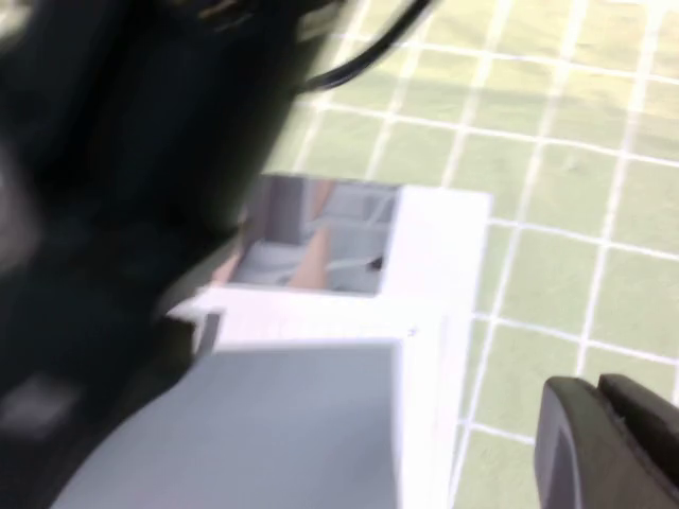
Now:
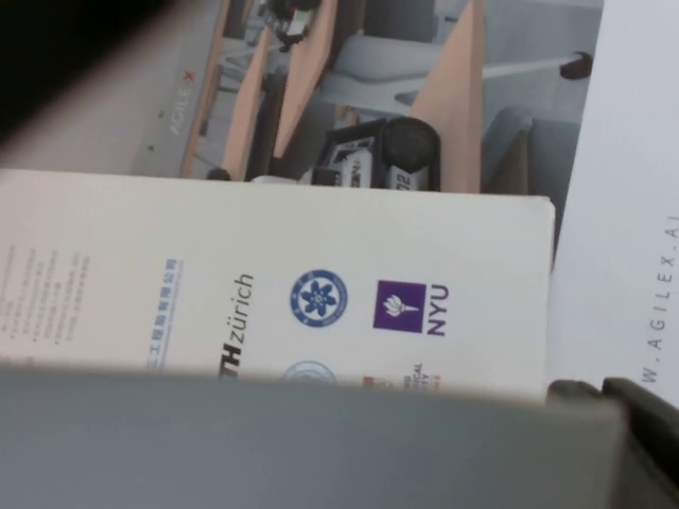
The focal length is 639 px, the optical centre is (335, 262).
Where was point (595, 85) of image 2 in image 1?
[391, 271]
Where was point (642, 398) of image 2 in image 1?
on the gripper
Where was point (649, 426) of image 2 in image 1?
on the gripper
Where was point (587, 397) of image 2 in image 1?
on the gripper
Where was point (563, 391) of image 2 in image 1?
on the gripper
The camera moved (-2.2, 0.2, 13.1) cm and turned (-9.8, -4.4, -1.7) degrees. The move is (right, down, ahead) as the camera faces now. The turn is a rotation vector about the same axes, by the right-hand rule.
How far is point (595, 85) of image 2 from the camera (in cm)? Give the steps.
In image 1: (391, 271)
Lens distortion: small
With the camera's turn undone = (391, 271) rotated by (9.8, 4.4, 1.7) degrees = (443, 163)
Shift in x = 443 - 595 = -152 px
Pixels from centre = 443 - 335 = 108 px
Depth = (focal length * move right - pixels from centre * move ahead) / shift = (639 * (-2.2) - 108 * 13.1) / (-152) = (-1405.8 - 1414.8) / (-152) = -2820.6 / (-152) = 18.6 cm
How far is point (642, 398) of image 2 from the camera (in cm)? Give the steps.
In image 1: it moves with the camera, so can't triangulate
Depth ≈ 10.0 cm
